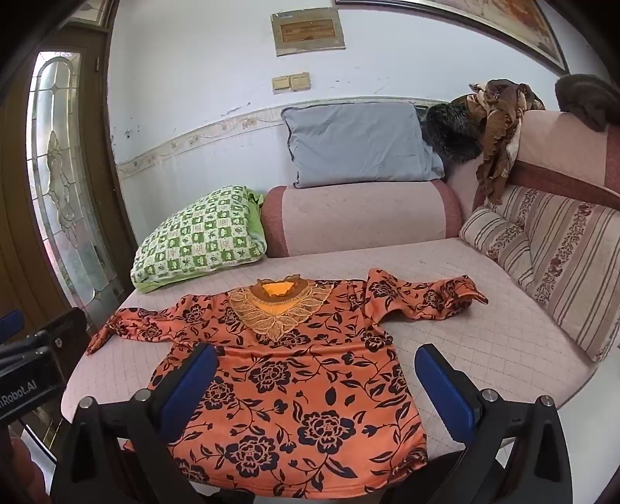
Locate the pink quilted sofa seat with one point. (Use "null" if it's out of view.) -> column 484, row 349
